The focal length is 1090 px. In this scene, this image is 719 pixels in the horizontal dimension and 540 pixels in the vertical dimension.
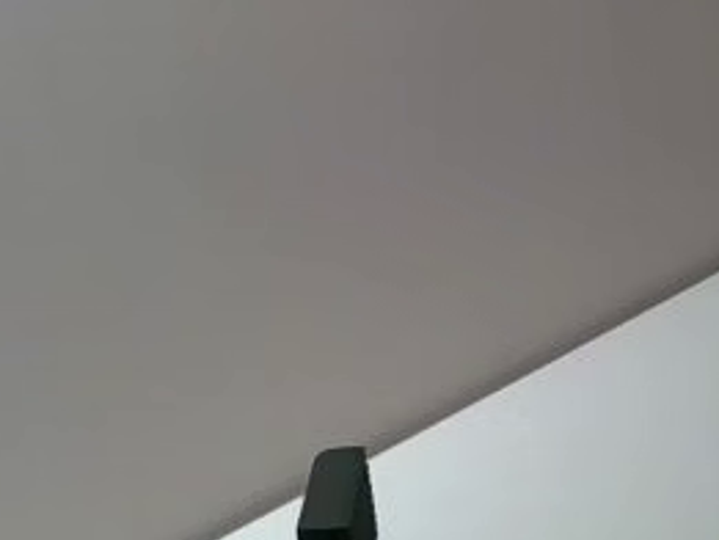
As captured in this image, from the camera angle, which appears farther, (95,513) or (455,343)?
(455,343)

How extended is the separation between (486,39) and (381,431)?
20.0cm

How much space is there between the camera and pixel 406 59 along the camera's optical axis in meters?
0.512

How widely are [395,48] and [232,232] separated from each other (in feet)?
0.370

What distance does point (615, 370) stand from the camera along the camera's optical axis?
0.549m

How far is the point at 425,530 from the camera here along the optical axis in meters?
0.494

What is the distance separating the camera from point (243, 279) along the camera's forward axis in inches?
20.22

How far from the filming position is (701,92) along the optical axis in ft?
1.870

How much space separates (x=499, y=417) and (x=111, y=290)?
0.640ft

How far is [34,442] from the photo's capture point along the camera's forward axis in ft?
1.646

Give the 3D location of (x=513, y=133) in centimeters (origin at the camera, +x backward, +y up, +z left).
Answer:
(-54.0, 6.8, -7.7)

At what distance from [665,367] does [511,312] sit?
84 millimetres

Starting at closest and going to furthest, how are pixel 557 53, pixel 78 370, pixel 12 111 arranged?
pixel 12 111
pixel 78 370
pixel 557 53

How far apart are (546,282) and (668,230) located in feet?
0.257

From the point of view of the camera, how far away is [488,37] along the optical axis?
522 millimetres

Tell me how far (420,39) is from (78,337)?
20.0cm

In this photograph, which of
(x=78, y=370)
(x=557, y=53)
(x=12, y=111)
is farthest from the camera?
(x=557, y=53)

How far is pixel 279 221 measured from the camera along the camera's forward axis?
20.15 inches

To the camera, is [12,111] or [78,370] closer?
[12,111]

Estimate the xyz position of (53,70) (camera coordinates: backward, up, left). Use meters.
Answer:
(-0.466, 0.084, 0.125)

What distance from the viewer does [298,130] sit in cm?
50.4

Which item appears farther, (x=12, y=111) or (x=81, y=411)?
(x=81, y=411)

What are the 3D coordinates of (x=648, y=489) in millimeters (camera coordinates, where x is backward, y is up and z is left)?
(-463, -92, -122)
